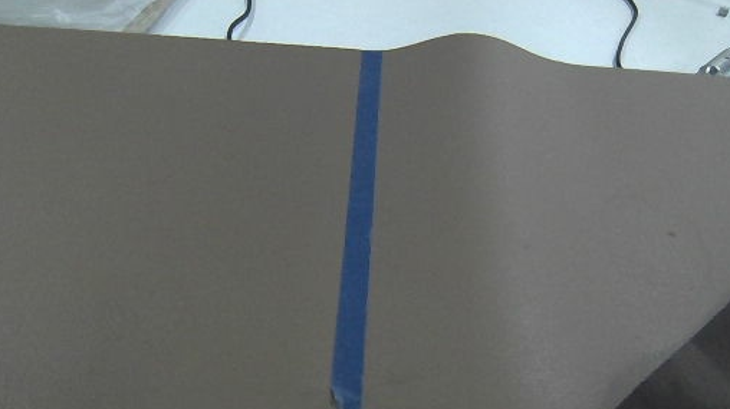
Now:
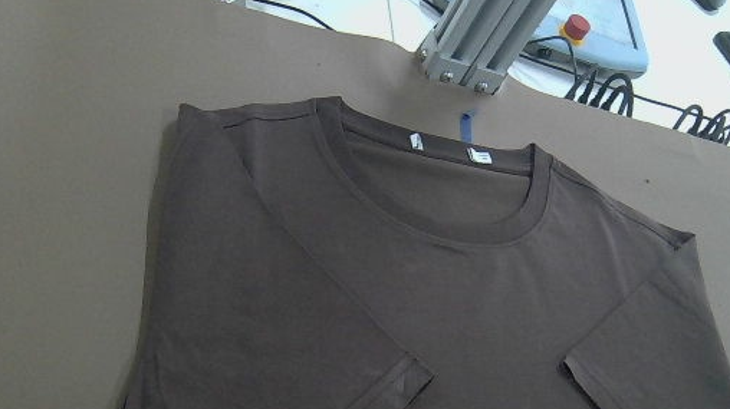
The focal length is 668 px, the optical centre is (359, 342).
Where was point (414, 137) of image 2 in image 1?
out of view
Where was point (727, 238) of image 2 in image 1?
out of view
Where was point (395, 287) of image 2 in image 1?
out of view
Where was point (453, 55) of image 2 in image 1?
out of view
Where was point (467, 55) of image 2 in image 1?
out of view
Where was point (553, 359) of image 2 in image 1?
out of view
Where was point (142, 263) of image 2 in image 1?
out of view
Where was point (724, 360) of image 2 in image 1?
out of view
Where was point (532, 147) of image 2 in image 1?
out of view
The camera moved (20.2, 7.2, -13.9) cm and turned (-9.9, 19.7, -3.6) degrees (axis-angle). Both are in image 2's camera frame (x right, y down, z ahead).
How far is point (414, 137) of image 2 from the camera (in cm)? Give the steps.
Match in image 1: out of view, so can't triangulate
Estimated depth ≈ 50.2 cm
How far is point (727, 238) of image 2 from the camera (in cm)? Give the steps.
Match in image 1: out of view, so can't triangulate
Estimated depth ≈ 59.5 cm
